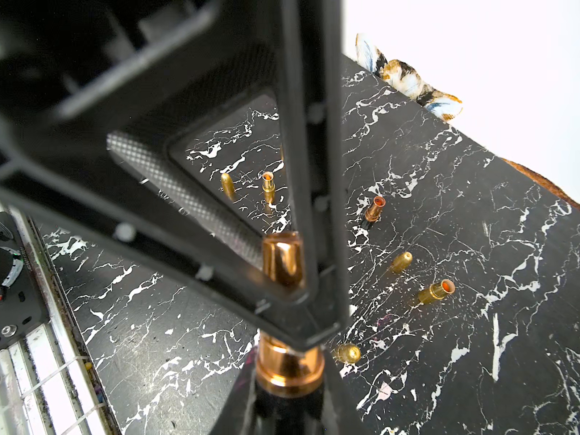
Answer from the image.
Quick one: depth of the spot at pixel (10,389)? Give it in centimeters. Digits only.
28.9
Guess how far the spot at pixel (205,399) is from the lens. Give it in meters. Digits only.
0.286
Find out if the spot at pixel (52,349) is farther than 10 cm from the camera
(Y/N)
Y
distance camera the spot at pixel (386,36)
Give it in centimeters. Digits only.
55.4
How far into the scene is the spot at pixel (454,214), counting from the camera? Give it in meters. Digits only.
0.407
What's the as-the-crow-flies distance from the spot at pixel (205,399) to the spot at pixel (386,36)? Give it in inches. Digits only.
28.2
